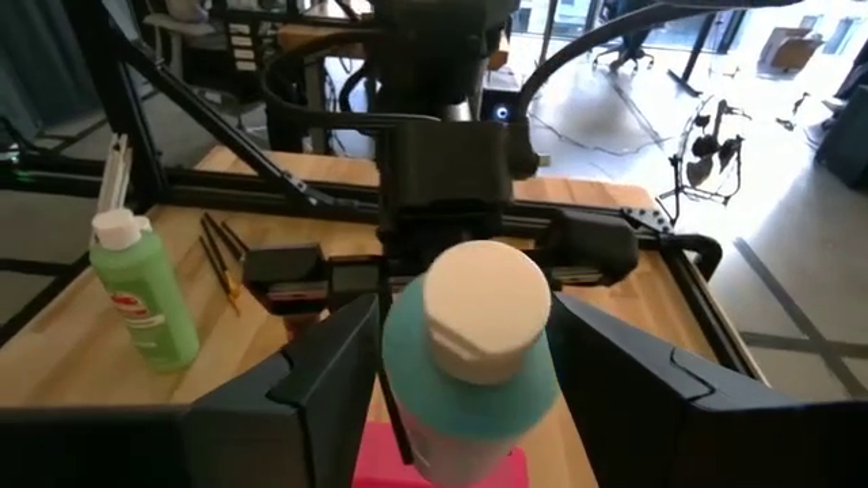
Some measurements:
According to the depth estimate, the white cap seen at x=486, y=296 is 3.6 inches from the camera.
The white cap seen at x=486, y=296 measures 1.0 inches across.
